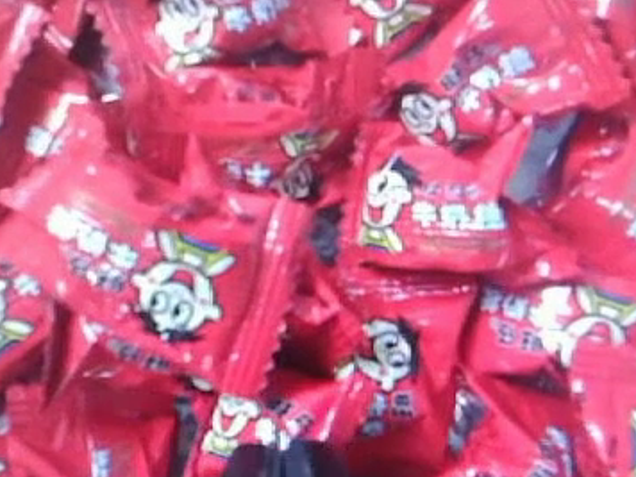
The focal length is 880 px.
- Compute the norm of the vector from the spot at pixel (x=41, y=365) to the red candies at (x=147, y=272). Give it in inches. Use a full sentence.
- The actual distance between the spot at pixel (x=41, y=365) and the red candies at (x=147, y=272) is close to 1.2 inches.
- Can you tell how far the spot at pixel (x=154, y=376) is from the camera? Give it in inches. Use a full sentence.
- The spot at pixel (x=154, y=376) has a depth from the camera of 5.4 inches.
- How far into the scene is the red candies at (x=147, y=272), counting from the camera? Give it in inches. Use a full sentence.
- Measured from the camera, the red candies at (x=147, y=272) is 4.8 inches away.
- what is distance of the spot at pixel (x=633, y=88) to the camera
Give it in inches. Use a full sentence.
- In this image, the depth of the spot at pixel (x=633, y=88) is roughly 5.5 inches.
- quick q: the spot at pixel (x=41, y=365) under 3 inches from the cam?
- no
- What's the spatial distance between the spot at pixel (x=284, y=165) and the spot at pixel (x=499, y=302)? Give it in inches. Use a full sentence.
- The distance of the spot at pixel (x=284, y=165) from the spot at pixel (x=499, y=302) is about 1.6 inches.
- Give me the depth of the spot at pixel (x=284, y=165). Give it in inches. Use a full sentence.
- In camera coordinates, the spot at pixel (x=284, y=165) has a depth of 5.4 inches.
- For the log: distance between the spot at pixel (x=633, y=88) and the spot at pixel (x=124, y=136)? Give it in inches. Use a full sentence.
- As the crow flies, the spot at pixel (x=633, y=88) to the spot at pixel (x=124, y=136) is 3.2 inches.
